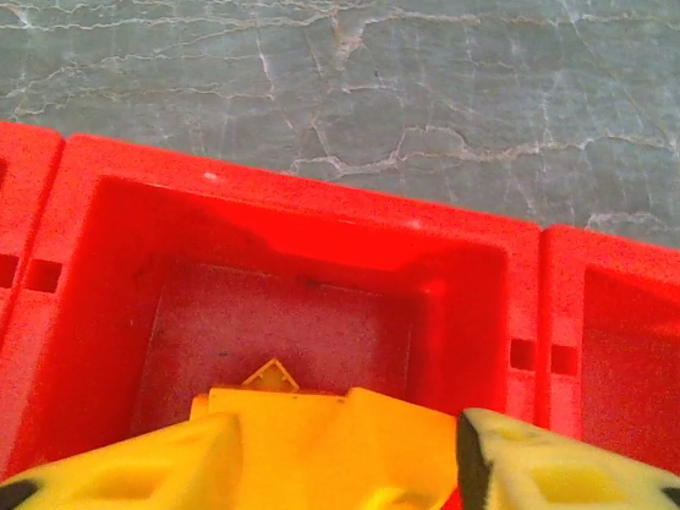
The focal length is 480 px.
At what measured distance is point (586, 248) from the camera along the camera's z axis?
0.124 meters

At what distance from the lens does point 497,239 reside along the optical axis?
0.122m

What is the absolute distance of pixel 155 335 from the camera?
0.576 feet

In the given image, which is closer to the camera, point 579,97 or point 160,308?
point 160,308

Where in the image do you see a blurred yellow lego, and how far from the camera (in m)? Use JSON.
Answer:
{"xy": [358, 455], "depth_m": 0.099}

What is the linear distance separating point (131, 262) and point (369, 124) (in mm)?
120

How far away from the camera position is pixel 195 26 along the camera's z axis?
8.37 inches

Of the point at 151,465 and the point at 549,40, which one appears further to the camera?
the point at 549,40

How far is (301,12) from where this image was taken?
222 mm

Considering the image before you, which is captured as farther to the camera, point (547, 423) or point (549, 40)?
point (549, 40)

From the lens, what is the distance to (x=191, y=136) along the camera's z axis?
0.657 feet

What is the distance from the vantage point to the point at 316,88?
214mm

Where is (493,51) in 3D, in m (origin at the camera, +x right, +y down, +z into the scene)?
(0.074, -0.098, 0.232)

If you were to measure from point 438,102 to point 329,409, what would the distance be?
0.513ft

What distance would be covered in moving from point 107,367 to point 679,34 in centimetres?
30.9

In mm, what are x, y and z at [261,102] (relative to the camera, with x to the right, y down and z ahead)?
(-34, -66, 208)

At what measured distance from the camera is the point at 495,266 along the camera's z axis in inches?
4.95

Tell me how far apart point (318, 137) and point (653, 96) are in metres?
0.172
